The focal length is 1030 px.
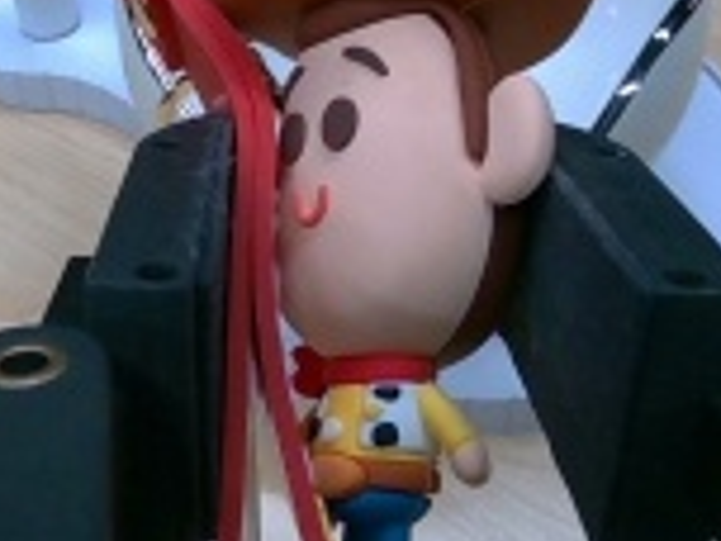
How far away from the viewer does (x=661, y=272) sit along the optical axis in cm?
7.7

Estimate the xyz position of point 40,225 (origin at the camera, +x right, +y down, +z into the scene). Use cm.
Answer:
(-9.3, -1.3, 29.4)

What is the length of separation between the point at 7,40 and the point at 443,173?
27.1 cm

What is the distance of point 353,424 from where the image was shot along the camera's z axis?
3.57 inches

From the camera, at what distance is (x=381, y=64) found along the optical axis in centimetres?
9.5

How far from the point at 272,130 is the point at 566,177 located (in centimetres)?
2.8

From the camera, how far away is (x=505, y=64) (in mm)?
107

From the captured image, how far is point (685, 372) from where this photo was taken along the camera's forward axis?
3.05 inches

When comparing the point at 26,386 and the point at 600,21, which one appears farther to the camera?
the point at 600,21

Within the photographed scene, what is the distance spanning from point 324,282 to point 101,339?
25 millimetres

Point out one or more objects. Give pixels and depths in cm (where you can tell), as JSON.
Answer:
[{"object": "red strap", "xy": [239, 291]}, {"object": "small cowboy figure keychain", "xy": [391, 192], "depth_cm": 9.2}]

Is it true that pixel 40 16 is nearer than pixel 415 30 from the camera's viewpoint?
No

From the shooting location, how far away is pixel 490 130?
0.307ft

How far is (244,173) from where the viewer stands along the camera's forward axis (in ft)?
0.32

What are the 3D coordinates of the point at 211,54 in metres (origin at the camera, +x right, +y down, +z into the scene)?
(-0.015, -0.022, 0.102)

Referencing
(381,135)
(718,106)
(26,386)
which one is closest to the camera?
(26,386)

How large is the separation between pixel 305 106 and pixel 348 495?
3.6cm

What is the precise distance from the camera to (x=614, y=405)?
0.08 metres
